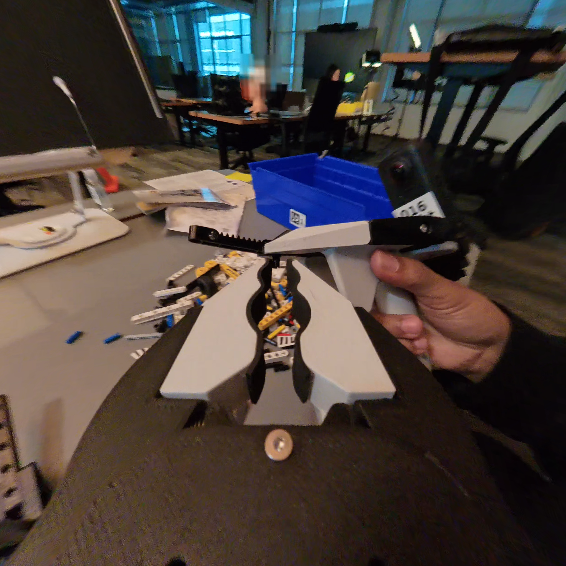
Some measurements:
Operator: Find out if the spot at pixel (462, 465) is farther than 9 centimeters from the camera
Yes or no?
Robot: no
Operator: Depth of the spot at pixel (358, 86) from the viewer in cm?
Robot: about 452.3 centimeters
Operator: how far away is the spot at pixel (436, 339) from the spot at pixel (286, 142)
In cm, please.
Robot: about 243.6 centimeters
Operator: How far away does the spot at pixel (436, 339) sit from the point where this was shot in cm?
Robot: about 19.0 centimeters
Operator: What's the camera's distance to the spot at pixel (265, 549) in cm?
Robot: about 3.8 centimeters
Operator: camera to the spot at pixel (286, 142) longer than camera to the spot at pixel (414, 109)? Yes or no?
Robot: no
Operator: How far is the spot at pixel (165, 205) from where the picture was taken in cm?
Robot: about 47.4 centimeters
